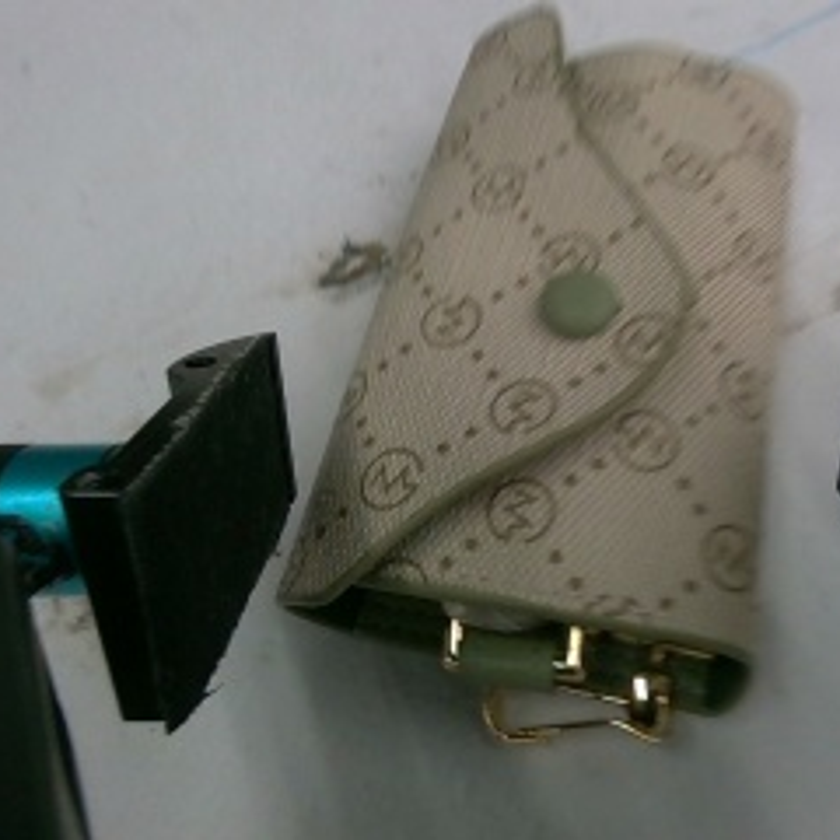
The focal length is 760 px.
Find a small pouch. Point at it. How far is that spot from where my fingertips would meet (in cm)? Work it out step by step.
Where the fingertips would meet: at (566, 463), depth: about 11.2 cm
Small pouch: at (530, 533), depth: about 9.0 cm
Ahead = object depth - fingertip depth = 9.0 - 11.2 = -2.2 cm
Right of the fingertips: about -0.6 cm
Down from the fingertips: about 0.7 cm
Total distance = sqrt(ahead^2 + right^2 + down^2) = sqrt((-2.2)^2 + (-0.6)^2 + 0.7^2) = 2.4 cm
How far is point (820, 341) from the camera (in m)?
0.129
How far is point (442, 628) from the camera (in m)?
0.100
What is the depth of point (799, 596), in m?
0.111
